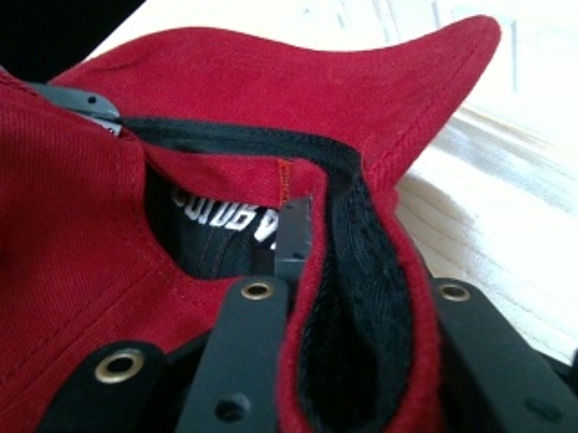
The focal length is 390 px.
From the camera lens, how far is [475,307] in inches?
2.79

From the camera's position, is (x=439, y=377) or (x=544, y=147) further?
(x=544, y=147)

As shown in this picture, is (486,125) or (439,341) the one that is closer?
(439,341)

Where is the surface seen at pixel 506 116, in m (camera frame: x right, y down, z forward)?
(0.114, -0.053, 0.201)

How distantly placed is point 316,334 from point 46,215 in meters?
0.148

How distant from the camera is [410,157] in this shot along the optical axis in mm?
132

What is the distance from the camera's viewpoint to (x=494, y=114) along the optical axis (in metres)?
0.207

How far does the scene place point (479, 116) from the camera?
0.213 meters

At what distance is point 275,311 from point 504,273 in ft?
0.480

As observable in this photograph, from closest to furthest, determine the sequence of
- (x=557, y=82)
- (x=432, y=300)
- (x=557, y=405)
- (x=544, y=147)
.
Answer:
(x=557, y=405), (x=432, y=300), (x=557, y=82), (x=544, y=147)

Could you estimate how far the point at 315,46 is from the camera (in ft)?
0.962

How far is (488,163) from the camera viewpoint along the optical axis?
20.1cm

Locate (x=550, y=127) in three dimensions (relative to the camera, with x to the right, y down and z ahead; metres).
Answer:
(0.126, -0.043, 0.184)

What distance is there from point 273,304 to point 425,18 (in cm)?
19.0

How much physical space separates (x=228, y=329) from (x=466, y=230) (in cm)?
15.9

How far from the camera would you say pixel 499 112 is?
0.204 m

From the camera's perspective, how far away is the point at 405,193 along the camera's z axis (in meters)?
0.213

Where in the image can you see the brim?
(298, 85)
